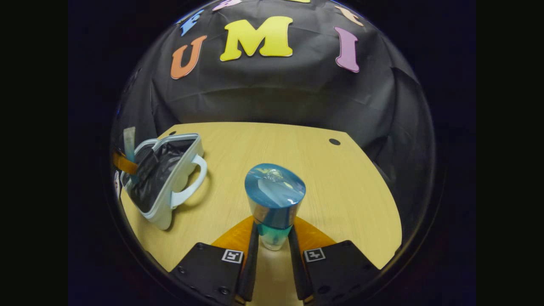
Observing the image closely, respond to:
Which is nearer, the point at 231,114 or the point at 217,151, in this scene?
the point at 217,151

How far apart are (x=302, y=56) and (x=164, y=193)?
702 mm

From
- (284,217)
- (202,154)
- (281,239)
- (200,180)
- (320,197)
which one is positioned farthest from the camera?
(202,154)

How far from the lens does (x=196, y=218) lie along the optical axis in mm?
210

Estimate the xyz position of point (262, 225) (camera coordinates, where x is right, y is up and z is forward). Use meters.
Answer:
(-0.008, -0.063, 0.092)

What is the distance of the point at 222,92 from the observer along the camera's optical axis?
1.862 feet

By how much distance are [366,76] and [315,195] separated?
2.338 feet

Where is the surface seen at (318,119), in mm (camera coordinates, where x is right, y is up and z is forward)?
(237, 208, 627)

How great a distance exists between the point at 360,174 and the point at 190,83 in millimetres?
947

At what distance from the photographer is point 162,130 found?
80.7 cm

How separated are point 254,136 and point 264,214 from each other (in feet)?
1.53

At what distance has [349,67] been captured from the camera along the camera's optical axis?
16.58 inches

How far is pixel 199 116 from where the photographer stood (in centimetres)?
68.6

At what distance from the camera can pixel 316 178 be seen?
341mm

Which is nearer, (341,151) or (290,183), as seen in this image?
(290,183)

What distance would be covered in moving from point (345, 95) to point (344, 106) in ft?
0.22

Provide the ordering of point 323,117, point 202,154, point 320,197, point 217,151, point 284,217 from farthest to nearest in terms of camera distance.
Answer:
point 323,117 > point 217,151 > point 202,154 > point 320,197 > point 284,217

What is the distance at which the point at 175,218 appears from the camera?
196 millimetres

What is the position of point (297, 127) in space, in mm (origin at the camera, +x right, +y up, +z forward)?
(119, 151, 621)

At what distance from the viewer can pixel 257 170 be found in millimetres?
92

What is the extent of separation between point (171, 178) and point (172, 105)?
30.77 inches

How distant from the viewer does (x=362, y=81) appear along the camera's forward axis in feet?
1.53

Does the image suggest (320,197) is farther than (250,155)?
No
